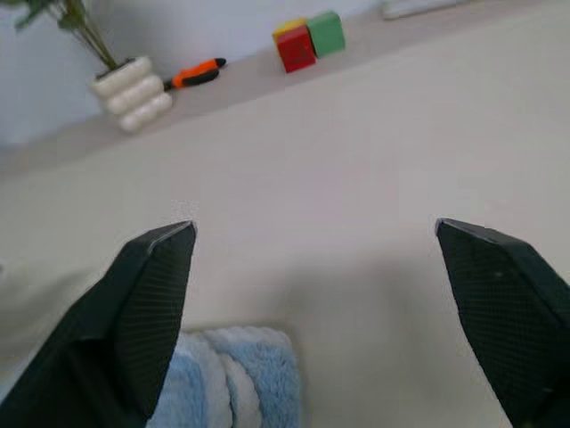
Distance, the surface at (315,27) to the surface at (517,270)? approx 16.8 inches
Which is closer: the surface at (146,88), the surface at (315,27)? That's the surface at (315,27).
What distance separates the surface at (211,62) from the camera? That's 22.6 inches.
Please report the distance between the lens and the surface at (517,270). Estimated at 2.6 inches.
